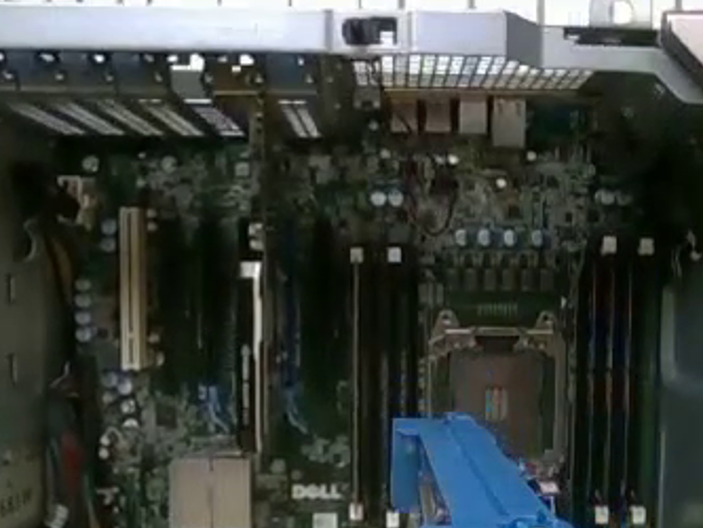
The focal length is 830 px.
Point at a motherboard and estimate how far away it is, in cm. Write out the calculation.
Position in the image: (279, 300)
Endpoints: (97, 411), (653, 371)
Size in pixels = √((653 - 97)² + (411 - 371)²) = 557 px
True size ≈ 30.9 cm
Distance from the camera = focal length · true size / size in pixels = 830 · 30.9 / 557 = 46.0 cm
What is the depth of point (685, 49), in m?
0.310
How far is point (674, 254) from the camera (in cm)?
44.1
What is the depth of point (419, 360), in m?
0.458
